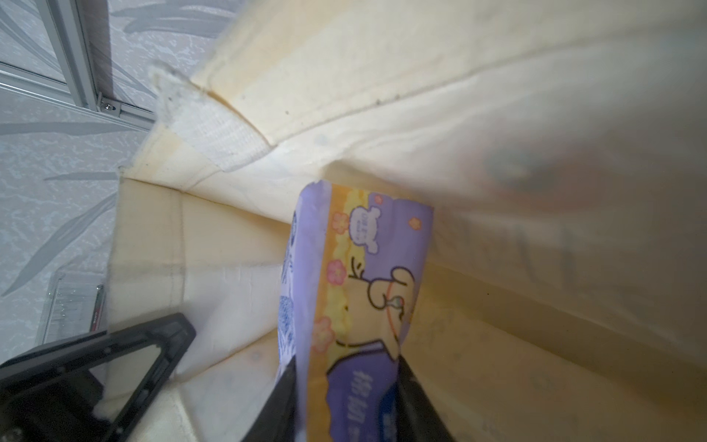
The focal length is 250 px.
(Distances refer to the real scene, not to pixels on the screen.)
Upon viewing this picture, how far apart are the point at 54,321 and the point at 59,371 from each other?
526 mm

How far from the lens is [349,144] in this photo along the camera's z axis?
73 millimetres

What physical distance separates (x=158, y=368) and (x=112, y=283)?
5.0cm

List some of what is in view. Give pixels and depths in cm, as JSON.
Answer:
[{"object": "lilac pack", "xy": [367, 275], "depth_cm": 7.5}]

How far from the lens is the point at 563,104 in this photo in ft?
0.132

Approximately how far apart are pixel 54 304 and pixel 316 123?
659 mm

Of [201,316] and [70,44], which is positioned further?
[70,44]

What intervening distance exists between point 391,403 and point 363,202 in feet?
0.181

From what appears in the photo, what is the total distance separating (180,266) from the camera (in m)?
0.147

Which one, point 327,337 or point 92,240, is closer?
point 327,337

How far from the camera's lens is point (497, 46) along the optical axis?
3.8cm

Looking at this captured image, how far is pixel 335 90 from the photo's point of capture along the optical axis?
0.054m

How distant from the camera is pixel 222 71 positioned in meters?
0.060

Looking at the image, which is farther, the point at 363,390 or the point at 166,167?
the point at 166,167

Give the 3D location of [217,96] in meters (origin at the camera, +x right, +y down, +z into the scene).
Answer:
(-0.035, -0.032, 0.069)

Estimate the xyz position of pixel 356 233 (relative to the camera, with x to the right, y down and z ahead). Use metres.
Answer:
(0.003, 0.003, 0.075)

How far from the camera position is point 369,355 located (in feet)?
0.233

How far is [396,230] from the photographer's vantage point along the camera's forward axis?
7.7cm
